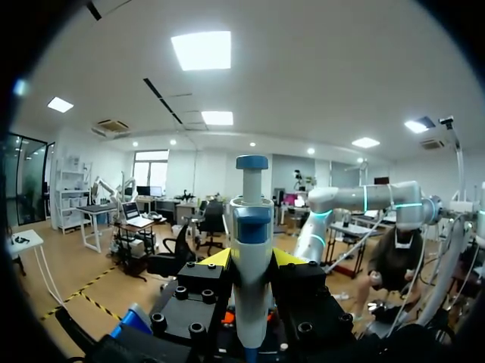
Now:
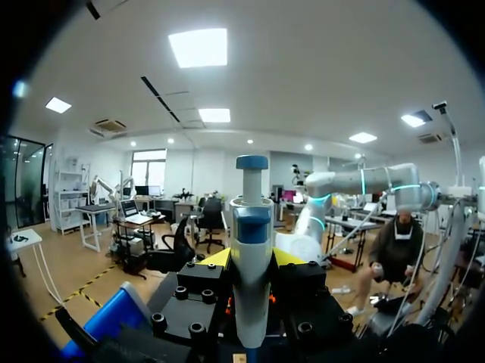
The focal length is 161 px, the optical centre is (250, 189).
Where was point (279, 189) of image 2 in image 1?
[280, 192]
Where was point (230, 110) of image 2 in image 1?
[233, 113]
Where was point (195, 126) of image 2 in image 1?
[197, 128]
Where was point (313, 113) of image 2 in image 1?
[316, 118]
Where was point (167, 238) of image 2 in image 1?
[168, 242]
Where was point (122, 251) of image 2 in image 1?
[123, 252]
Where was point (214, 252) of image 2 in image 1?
[215, 253]
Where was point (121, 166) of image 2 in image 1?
[123, 166]
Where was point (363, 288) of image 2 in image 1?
[361, 295]
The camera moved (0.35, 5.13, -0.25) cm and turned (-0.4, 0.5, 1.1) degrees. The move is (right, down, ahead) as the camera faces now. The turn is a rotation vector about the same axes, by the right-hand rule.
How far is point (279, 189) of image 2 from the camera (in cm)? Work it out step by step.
Match in image 1: (280, 192)
Lens distortion: small
Corrected for the turn = (280, 192) rotated by (0.4, -0.5, -1.1) degrees = (279, 190)
Disparity in y = 190 - 189 = 1 px, too small to triangulate
Estimated depth ≈ 531.3 cm
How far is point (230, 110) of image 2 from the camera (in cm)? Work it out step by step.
Match in image 1: (233, 113)
Lens distortion: too large to triangulate
Estimated depth ≈ 281.2 cm
